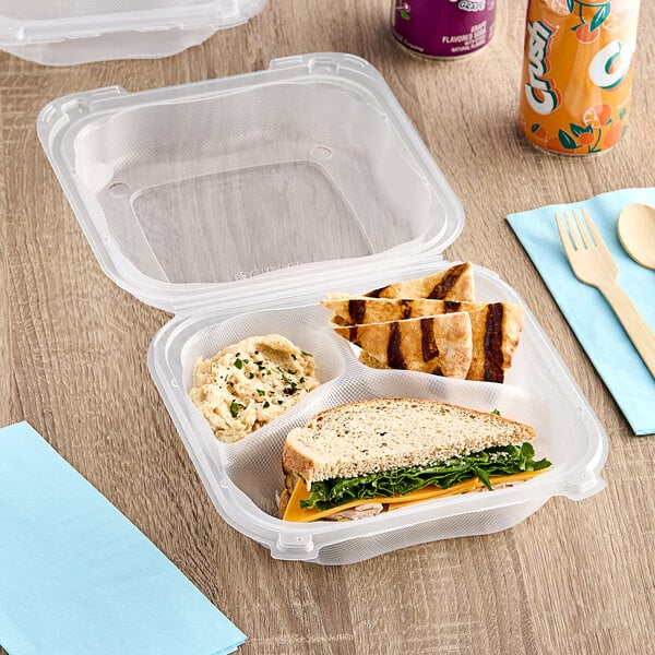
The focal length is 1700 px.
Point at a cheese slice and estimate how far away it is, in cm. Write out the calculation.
Location: (394, 500)
Edges: (285, 511), (543, 472)
Span in pixels = √((543 - 285)² + (511 - 472)²) = 261 px
Real span ≈ 12.8 cm
Depth = focal length × real span / span in pixels = 1700 × 12.8 / 261 = 83.4 cm
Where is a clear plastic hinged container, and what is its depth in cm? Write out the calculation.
Location: (278, 250)
Edges: (121, 88), (519, 521)
Span in pixels = √((519 - 121)² + (521 - 88)²) = 588 px
Real span ≈ 35.2 cm
Depth = focal length × real span / span in pixels = 1700 × 35.2 / 588 = 101.8 cm
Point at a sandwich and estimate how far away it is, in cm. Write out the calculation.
Location: (400, 456)
Edges: (284, 472), (535, 437)
Span in pixels = √((535 - 284)² + (472 - 437)²) = 253 px
Real span ≈ 12.7 cm
Depth = focal length × real span / span in pixels = 1700 × 12.7 / 253 = 85.3 cm
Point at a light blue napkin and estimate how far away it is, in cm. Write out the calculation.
Location: (593, 304)
Edges: (564, 205), (647, 432)
Span in pixels = √((647 - 564)² + (432 - 205)²) = 242 px
Real span ≈ 14.0 cm
Depth = focal length × real span / span in pixels = 1700 × 14.0 / 242 = 98.3 cm
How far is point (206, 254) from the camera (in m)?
1.016
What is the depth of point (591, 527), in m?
0.869
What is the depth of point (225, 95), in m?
1.074
